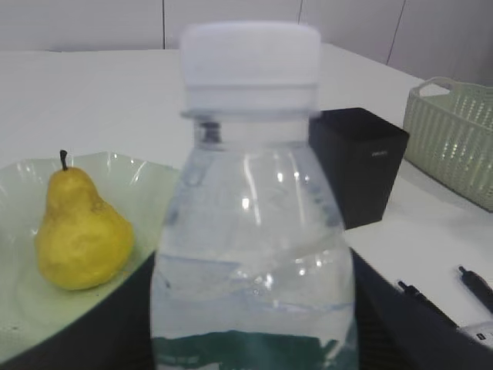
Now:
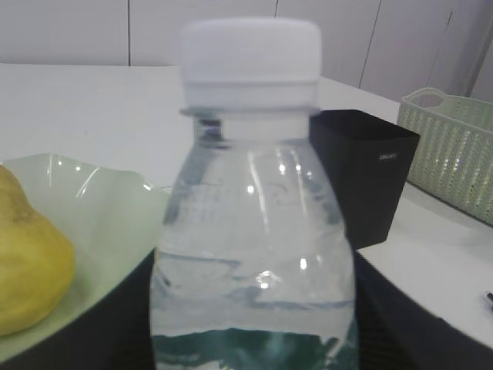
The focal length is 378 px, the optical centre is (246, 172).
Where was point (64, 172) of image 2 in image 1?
[119, 163]
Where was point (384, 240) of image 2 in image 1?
[380, 219]
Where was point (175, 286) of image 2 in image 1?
moved
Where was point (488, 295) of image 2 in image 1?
[459, 268]
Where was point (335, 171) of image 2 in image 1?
[333, 166]
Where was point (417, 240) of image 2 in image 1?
[409, 220]
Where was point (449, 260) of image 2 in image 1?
[434, 237]
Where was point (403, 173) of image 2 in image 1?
[394, 167]
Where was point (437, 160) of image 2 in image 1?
[437, 148]
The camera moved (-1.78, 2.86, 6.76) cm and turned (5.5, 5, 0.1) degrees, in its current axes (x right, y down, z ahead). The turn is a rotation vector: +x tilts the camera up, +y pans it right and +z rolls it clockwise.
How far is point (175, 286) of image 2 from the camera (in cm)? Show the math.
In image 1: it moved, so can't triangulate
Depth ≈ 8.3 cm
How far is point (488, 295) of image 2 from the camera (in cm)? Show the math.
In image 1: (459, 268)
Lens distortion: small
With the camera's turn undone = (459, 268) rotated by (-5.5, -5, -0.1) degrees = (423, 302)
Disparity in x = 423 − 488 = -65 px
Pixels from centre = 423 − 246 = 177 px
Depth = (focal length × move right − pixels from centre × move ahead) ÷ disparity = (378 × (-1.78) − 177 × 6.76) ÷ (-65) = (-672.84 − 1196.52) ÷ (-65) = -1869.36 ÷ (-65) = 28.8 cm
